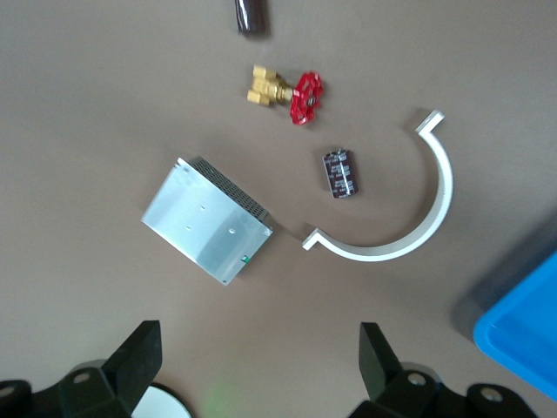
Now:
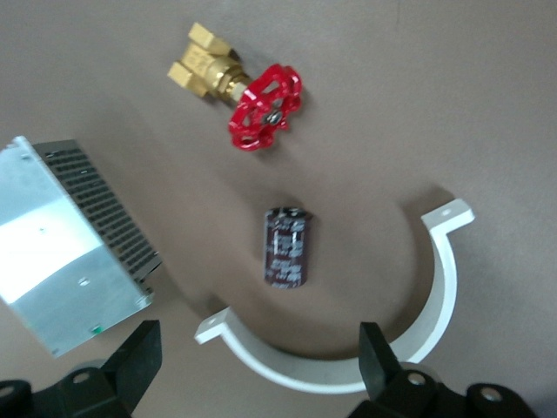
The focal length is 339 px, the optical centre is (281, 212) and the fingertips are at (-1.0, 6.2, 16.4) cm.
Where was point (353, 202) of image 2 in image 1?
[371, 135]
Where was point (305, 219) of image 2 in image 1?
[345, 152]
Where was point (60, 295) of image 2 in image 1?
[220, 244]
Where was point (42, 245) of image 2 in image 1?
[205, 216]
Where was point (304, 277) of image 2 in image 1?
[356, 187]
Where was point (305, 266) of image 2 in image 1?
[354, 180]
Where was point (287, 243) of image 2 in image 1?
[339, 169]
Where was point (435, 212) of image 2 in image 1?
[422, 123]
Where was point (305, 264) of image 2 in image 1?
[354, 179]
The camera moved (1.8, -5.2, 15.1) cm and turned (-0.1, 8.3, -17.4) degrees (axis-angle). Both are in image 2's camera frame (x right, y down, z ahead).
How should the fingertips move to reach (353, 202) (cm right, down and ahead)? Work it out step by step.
Same point in image 1: (371, 135)
Lens distortion: small
Without the rotation = (371, 135) rotated by (0.1, -8.3, 17.4) degrees = (339, 159)
Disparity in y = 159 - 202 = -43 px
Pixels from centre = 159 - 212 = -53 px
Depth = (focal length * move down - pixels from centre * move ahead) / disparity = (339 * (-5.2) - (-53) * 15.1) / (-43) = (-1762.8 - (-800.3)) / (-43) = -962.5 / (-43) = 22.4 cm
Right of the camera = (x - centre x) * depth / focal length = (353 - 281) * 22.4 / 339 = 4.8 cm
Down from the camera = (y - centre y) * depth / focal length = (202 - 212) * 22.4 / 339 = -0.7 cm
From the fingertips = (right, down, depth) - fingertips = (4.8, -0.7, 22.4) - (-1.0, 6.2, 16.4) = (5.8, -6.9, 6.0) cm
Between the fingers? no
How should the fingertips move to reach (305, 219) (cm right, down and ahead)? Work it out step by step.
Same point in image 1: (345, 152)
Lens distortion: small
Without the rotation = (345, 152) rotated by (0.1, -8.3, 17.4) degrees = (311, 167)
Disparity in y = 167 - 219 = -52 px
Pixels from centre = 167 - 212 = -45 px
Depth = (focal length * move down - pixels from centre * move ahead) / disparity = (339 * (-5.2) - (-45) * 15.1) / (-52) = (-1762.8 - (-679.5)) / (-52) = -1083.3 / (-52) = 20.8 cm
Right of the camera = (x - centre x) * depth / focal length = (305 - 281) * 20.8 / 339 = 1.5 cm
Down from the camera = (y - centre y) * depth / focal length = (219 - 212) * 20.8 / 339 = 0.4 cm
From the fingertips = (right, down, depth) - fingertips = (1.5, 0.4, 20.8) - (-1.0, 6.2, 16.4) = (2.5, -5.8, 4.4) cm
Between the fingers? no
